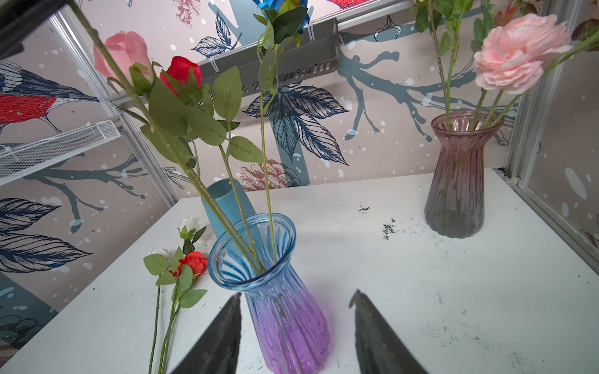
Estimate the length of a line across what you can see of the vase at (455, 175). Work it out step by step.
Actual span ≈ 23.0 cm
Opposite edges: (444, 235), (469, 110)
Apparent span = √((469 - 444)² + (235 - 110)²) = 127 px
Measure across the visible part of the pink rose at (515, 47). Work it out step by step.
Actual span ≈ 6.9 cm
Opposite edges: (495, 28), (542, 74)
Apparent span = √((542 - 495)² + (74 - 28)²) = 66 px
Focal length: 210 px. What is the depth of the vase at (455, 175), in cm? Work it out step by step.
Depth = focal length × actual span / apparent span = 210 × 23.0 / 127 = 38.0 cm
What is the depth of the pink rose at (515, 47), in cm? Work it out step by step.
Depth = focal length × actual span / apparent span = 210 × 6.9 / 66 = 22.0 cm
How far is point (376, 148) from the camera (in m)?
0.643
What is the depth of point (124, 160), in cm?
79.1
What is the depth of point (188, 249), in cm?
54.8
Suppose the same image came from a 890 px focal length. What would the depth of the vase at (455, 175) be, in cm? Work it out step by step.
Depth = focal length × actual span / apparent span = 890 × 23.0 / 127 = 161.2 cm
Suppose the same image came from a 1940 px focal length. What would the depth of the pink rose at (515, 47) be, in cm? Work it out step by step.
Depth = focal length × actual span / apparent span = 1940 × 6.9 / 66 = 202.8 cm
